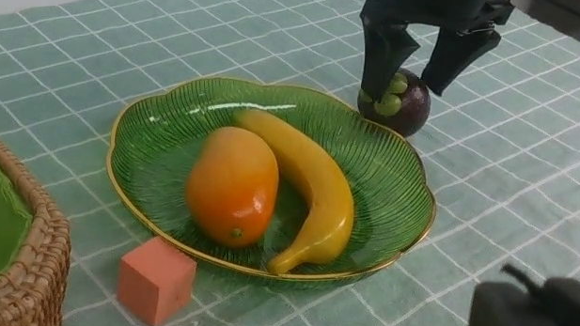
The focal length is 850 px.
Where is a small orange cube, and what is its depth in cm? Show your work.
Position in the image: (156, 276)
Edge pixels: (127, 308), (182, 253)
Apparent size = sqrt((182 - 127)**2 + (308 - 253)**2) = 78 px
Physical size ~ 5.1 cm
Distance = focal length * physical size / apparent size = 850 * 5.1 / 78 = 55.6 cm
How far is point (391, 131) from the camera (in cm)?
70.3
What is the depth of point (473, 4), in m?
0.64
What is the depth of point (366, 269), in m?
0.58
